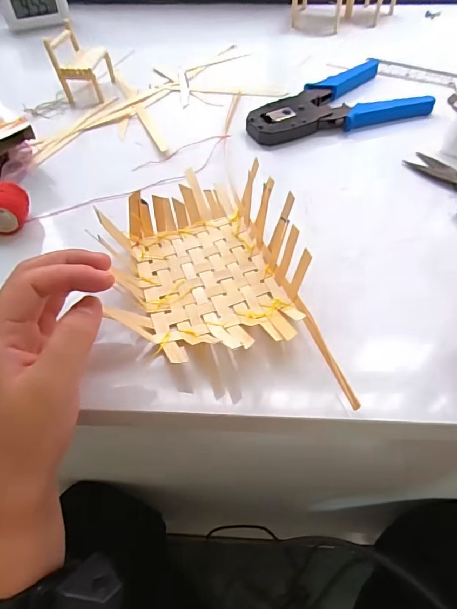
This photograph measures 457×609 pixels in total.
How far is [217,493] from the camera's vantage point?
758 millimetres

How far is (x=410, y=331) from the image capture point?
0.30 m

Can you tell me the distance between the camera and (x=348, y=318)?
310 mm

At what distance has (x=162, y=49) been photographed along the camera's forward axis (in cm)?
56.1

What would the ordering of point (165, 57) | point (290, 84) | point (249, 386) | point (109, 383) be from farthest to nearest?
point (165, 57) > point (290, 84) > point (249, 386) > point (109, 383)

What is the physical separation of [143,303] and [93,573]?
0.569ft

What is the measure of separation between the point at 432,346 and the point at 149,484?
23.16 inches

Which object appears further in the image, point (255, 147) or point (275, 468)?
point (275, 468)

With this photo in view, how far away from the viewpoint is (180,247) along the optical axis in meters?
0.35

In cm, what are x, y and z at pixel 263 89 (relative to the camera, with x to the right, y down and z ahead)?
(3.9, -24.0, 48.9)

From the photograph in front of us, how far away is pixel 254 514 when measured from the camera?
758 mm

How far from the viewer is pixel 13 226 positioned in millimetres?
355

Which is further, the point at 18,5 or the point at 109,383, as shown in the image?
the point at 18,5

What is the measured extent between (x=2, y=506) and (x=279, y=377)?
187 mm

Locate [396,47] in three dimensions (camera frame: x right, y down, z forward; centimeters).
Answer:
(20.8, -31.7, 54.1)

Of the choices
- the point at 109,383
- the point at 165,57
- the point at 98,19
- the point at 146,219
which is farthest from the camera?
the point at 98,19

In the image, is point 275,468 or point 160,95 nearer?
point 160,95

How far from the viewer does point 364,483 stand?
0.73 m

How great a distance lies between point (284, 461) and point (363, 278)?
53.6 centimetres

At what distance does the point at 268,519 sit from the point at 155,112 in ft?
2.25

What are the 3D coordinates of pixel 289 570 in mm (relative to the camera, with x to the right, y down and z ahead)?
(105, 460, 703)

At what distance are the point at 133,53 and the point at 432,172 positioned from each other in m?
0.40

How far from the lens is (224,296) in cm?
31.9
